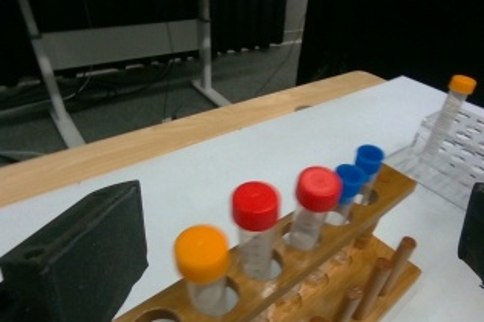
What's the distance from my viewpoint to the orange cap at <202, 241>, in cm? Approximately 12.9 centimetres.
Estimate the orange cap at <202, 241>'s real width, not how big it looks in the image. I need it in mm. Approximately 19 millimetres.
